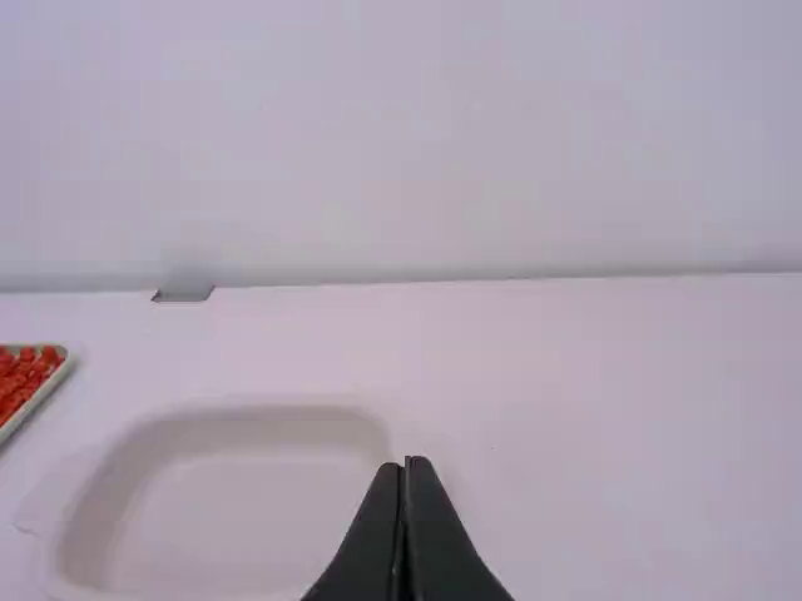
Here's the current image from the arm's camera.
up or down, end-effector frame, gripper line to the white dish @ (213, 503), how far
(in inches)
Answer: 7.1 inches down
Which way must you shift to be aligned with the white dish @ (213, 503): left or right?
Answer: left
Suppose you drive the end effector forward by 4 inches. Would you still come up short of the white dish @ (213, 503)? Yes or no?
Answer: yes
